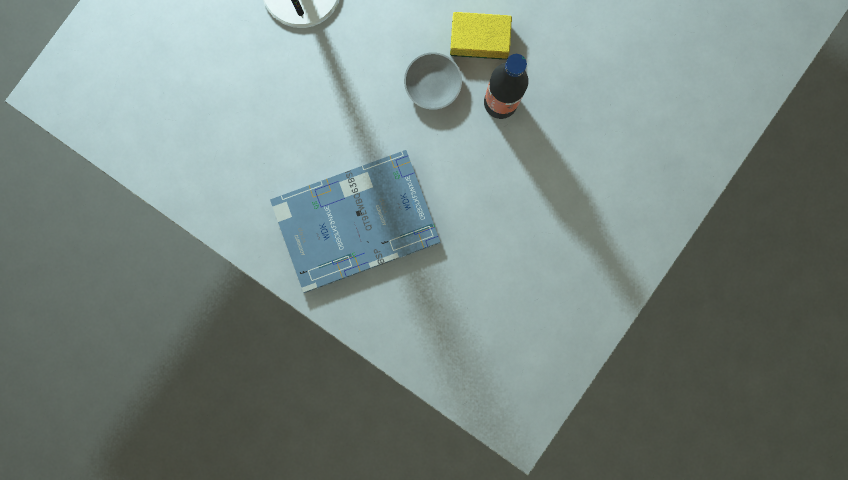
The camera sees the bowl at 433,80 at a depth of 1.34m.
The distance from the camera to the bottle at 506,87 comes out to 1.17m.
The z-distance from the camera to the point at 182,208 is 1.33m.
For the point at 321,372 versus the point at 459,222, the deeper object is the point at 321,372.
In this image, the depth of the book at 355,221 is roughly 1.31m.
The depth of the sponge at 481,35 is 1.30m.
